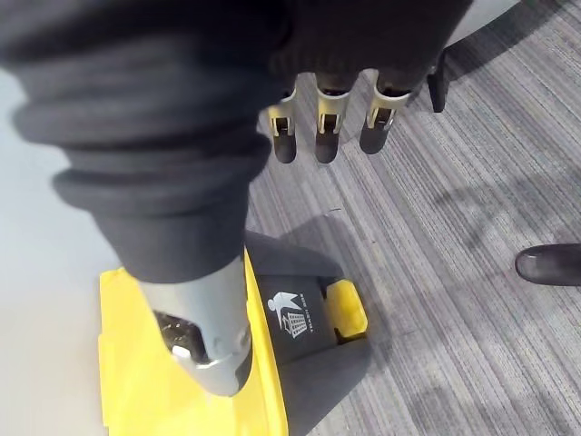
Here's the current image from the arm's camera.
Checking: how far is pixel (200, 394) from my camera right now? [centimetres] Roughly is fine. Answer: 30 centimetres or so.
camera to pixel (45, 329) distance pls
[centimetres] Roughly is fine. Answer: Estimated at 45 centimetres.
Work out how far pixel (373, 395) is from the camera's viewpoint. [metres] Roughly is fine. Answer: The camera is 0.58 metres from pixel (373, 395).
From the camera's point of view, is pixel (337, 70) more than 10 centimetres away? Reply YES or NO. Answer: NO
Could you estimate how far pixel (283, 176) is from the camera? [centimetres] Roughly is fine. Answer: It's roughly 84 centimetres from the lens.
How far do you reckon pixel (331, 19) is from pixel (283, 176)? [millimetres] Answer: Around 804 millimetres.
